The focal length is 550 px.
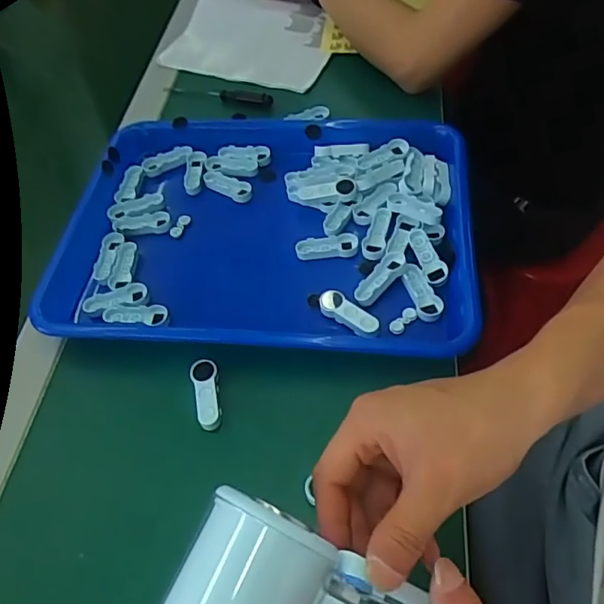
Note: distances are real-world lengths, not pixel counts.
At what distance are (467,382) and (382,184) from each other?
9.98 inches

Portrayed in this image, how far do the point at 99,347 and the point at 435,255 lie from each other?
0.864 ft

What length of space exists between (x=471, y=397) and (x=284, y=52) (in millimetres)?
514

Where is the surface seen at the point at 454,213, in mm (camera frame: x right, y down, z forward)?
(125, -73, 455)

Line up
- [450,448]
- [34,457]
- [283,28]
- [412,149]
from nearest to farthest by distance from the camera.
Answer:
[450,448], [34,457], [412,149], [283,28]

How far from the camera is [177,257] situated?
0.45m

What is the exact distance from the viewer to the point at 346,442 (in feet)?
0.83

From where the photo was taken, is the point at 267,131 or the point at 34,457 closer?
the point at 34,457

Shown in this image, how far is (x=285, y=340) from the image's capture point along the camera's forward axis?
0.38 m

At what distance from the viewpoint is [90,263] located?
44.6 centimetres

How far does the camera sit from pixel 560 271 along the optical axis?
0.78 meters

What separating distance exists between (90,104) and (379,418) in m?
1.55

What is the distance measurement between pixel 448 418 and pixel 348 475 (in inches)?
2.05

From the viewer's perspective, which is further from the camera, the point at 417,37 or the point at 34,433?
the point at 417,37

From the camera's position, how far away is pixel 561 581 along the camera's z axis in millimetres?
363

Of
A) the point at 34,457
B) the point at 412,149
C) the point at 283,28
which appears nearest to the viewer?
the point at 34,457

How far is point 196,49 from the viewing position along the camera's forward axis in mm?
661

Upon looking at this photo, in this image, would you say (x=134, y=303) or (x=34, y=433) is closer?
(x=34, y=433)

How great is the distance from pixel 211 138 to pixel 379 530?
15.49 inches

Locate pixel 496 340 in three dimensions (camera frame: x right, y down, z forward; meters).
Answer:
(0.275, 0.055, 0.784)

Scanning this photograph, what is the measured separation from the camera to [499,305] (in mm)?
783

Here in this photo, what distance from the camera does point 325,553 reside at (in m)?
0.21

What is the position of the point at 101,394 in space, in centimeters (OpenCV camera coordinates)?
(-14.7, 6.8, 40.8)
